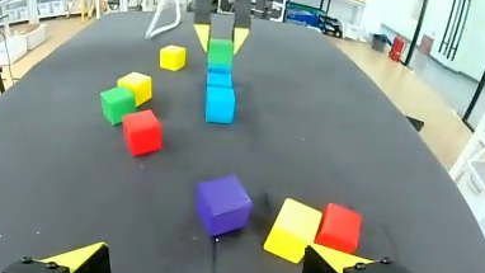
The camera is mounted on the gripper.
For my lab report, what is the width of the red cube at [141, 125], in cm? Answer in a sentence.
I'd put it at 3.4 centimeters.
So how far is the purple cube at [224, 201] from the green cube at [116, 99], in cm? Answer in a sentence.
The distance is about 16.9 centimeters.
If you stretched a string from the yellow cube at [293, 229] straight to the red cube at [141, 125], how long would it be, in cm? Answer in a sentence.
That's roughly 15.8 centimeters.
